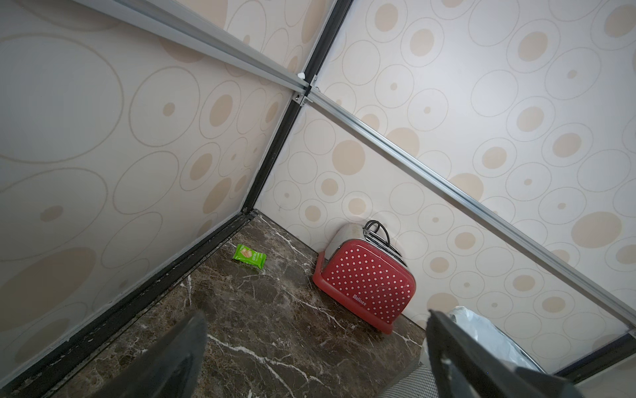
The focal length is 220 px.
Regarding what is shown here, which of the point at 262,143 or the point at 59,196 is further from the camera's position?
the point at 262,143

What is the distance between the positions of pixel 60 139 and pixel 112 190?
93 millimetres

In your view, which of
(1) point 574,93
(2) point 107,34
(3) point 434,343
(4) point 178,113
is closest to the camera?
(3) point 434,343

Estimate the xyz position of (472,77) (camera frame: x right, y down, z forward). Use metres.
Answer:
(0.409, -0.298, 0.577)

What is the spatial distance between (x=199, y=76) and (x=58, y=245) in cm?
25.1

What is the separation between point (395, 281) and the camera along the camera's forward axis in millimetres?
611

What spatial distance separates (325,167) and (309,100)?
0.199 meters

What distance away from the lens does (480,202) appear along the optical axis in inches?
26.19

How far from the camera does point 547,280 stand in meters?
0.689

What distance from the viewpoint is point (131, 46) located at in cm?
20.7

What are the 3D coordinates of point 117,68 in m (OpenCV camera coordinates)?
(-0.184, -0.114, 0.206)

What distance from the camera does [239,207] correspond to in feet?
2.654

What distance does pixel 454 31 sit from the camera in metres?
0.557

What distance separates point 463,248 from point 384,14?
2.261ft

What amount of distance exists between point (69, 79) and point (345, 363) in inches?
24.74

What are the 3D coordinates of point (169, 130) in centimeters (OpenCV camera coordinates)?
(-20.2, -9.0, 30.7)

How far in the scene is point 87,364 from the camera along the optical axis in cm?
30.5

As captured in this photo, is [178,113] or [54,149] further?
[178,113]

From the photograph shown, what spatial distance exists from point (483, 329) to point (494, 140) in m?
0.464

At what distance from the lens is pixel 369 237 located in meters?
0.674

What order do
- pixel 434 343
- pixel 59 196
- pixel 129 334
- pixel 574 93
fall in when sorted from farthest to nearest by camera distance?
pixel 574 93 > pixel 129 334 > pixel 59 196 > pixel 434 343

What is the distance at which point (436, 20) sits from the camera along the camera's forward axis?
0.559 meters

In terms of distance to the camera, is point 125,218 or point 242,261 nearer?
point 125,218
